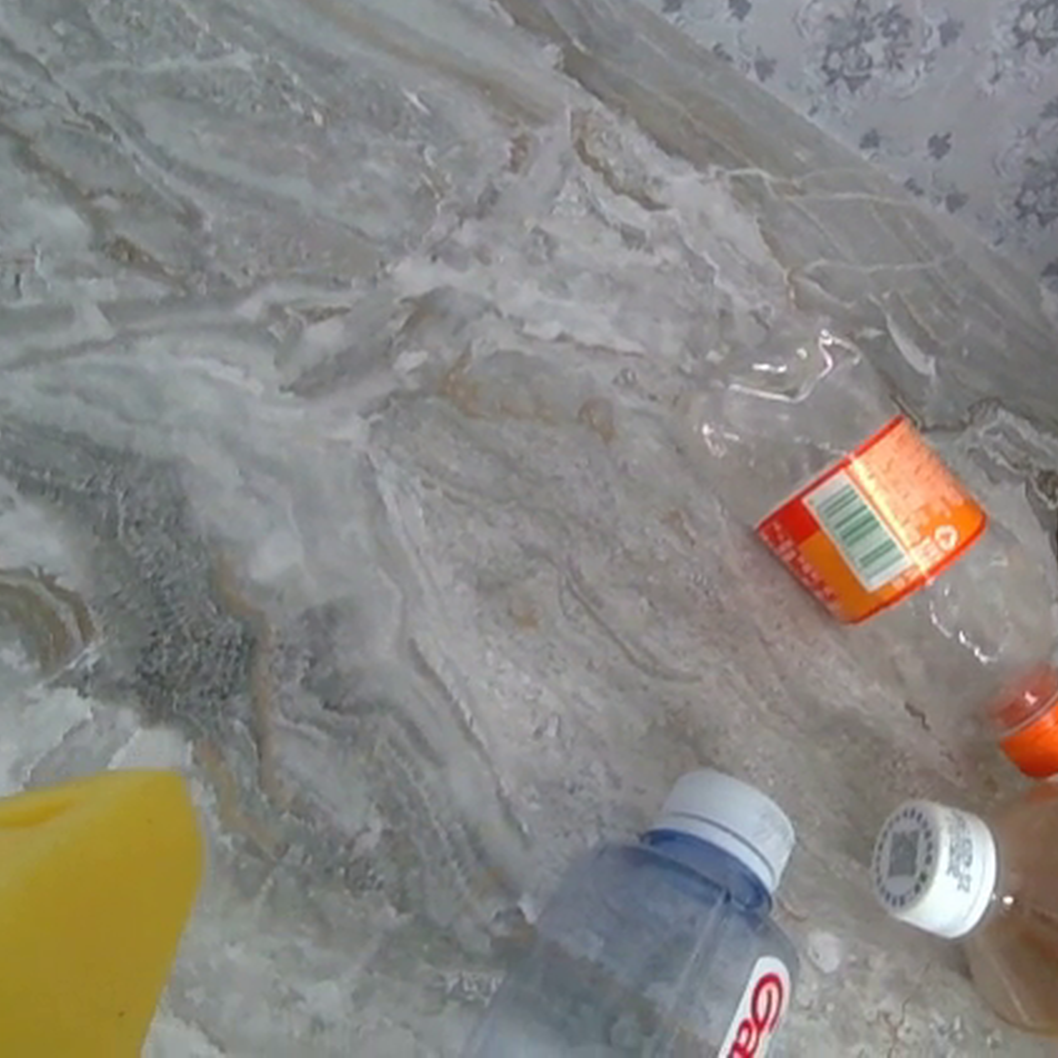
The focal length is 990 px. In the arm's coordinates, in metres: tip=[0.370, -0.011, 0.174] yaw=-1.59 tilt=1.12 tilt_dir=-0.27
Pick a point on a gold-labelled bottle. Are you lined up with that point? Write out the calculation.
Gold-labelled bottle: at (1056, 895)
Spot straight below the gripper: (345, 1001)
Offset right in the image ≈ 0.161 m
Offset up in the image ≈ 0.028 m
Image right, in the arm's axes = (cos(yaw), sin(yaw)) = (cos(-1.59), sin(-1.59)) = (-0.019, -1.000)
Image up, in the arm's axes = (-sin(yaw), cos(yaw)) = (1.000, -0.019)
Move = offset right × image right + offset up × image up = 0.161 × (-0.019, -1.000) + 0.028 × (1.000, -0.019) = (0.025, -0.162) m
Goal = tip + move = (0.370, -0.011) + (0.025, -0.162) = (0.395, -0.173) m
Distance to move = √(0.025² + (-0.162)²) = 0.164 m
Lined up (within 0.02 m)? 0.164 ≥ 0.02, so no
